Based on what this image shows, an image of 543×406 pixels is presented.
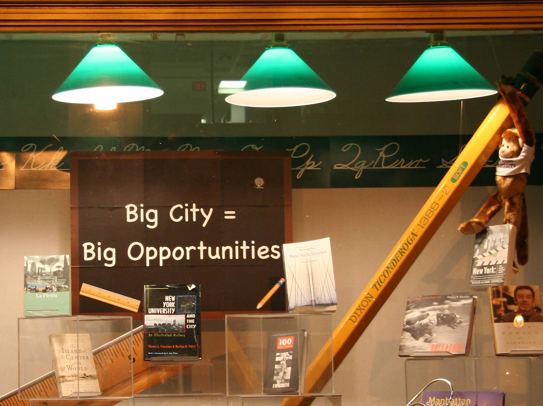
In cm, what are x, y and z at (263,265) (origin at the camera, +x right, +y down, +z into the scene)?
(-3, 26, 387)

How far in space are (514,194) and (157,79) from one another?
1.55 meters

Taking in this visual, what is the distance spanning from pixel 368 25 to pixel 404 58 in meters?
0.31

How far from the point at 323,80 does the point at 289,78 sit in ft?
0.48

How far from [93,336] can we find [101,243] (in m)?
0.40

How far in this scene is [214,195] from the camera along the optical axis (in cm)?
391

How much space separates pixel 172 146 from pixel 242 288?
0.66 meters

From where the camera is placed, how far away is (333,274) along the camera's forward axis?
12.8 feet

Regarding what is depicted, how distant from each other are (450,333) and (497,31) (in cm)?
122

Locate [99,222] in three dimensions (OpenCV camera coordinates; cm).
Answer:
(-71, 8, 383)

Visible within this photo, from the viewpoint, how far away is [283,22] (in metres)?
3.60

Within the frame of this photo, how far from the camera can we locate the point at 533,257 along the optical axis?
12.8ft

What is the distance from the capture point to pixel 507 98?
3.97 meters

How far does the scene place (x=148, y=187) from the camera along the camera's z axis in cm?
386

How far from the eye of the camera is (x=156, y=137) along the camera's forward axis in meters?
3.86

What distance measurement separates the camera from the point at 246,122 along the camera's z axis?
3.92m

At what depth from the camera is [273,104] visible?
12.9 ft

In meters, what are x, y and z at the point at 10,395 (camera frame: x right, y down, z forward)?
(-1.04, 0.77, 3.63)
